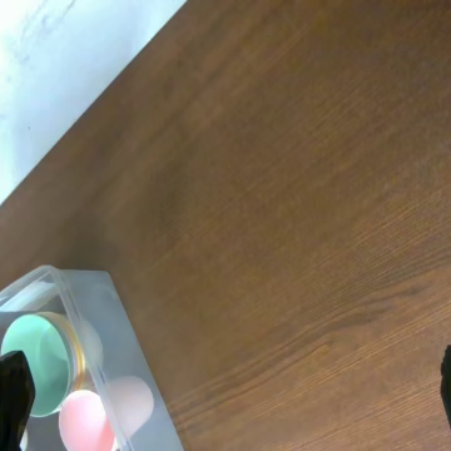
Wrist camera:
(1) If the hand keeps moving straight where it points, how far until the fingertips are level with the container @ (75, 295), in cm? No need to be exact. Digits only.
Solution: 31
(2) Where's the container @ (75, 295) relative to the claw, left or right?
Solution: left
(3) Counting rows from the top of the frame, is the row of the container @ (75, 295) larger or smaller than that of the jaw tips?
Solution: smaller
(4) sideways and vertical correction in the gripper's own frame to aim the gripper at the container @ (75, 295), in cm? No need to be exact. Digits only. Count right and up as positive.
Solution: (-17, -19)
